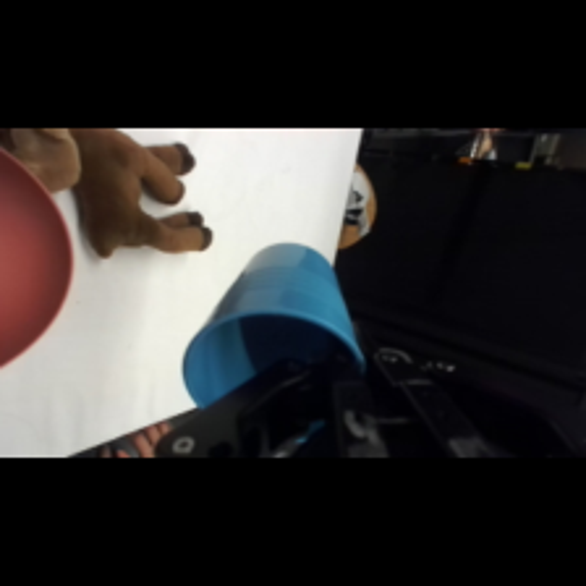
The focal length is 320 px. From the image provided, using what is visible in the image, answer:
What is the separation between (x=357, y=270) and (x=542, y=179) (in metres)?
0.70

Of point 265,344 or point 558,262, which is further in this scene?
point 558,262

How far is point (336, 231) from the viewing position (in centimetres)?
68.1

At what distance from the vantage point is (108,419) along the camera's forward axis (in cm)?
36.8

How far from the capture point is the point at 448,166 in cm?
121.0

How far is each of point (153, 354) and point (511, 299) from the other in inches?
39.32

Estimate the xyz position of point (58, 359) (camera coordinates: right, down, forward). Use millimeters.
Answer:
(-231, 62, 310)

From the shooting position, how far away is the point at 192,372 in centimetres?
12.7

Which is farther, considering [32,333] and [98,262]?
[98,262]

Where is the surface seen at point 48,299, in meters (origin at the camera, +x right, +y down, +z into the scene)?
(-0.191, 0.002, 0.246)

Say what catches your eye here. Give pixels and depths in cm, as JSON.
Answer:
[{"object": "blue cup", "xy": [273, 338], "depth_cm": 17.8}, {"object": "pink bowl", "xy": [30, 262], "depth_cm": 24.5}]

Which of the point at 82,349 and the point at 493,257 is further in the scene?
the point at 493,257

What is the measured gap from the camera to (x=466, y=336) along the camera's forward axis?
0.88 m

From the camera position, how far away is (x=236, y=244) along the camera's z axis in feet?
1.51

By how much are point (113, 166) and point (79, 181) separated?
32 mm

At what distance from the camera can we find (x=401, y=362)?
4.49 inches

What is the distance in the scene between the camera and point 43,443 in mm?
318

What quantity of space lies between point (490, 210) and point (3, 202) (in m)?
1.25
